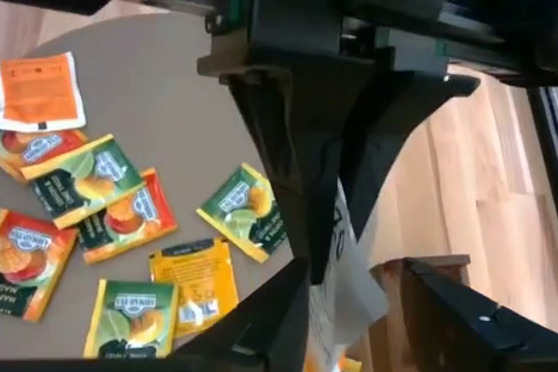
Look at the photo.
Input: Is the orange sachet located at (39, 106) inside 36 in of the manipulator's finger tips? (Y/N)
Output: Y.
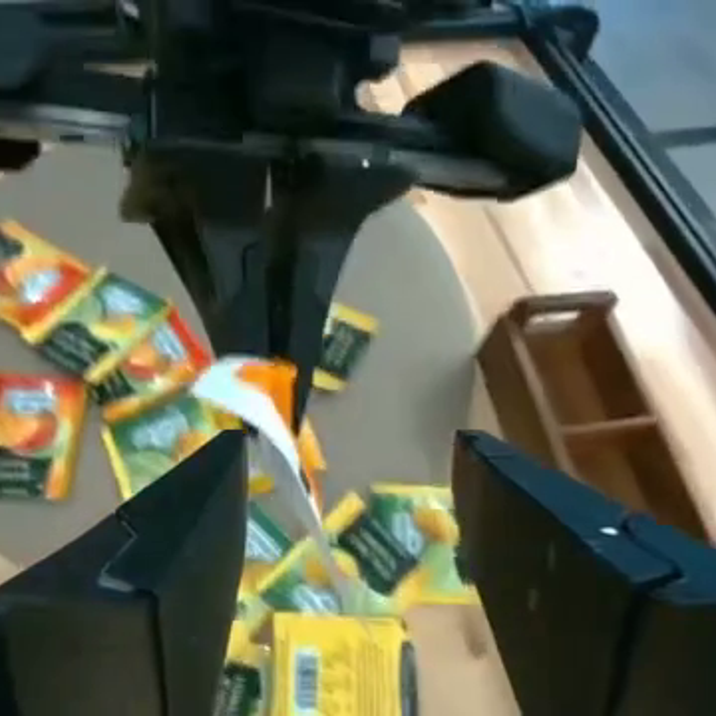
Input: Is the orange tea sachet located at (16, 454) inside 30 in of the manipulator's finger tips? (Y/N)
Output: Y.
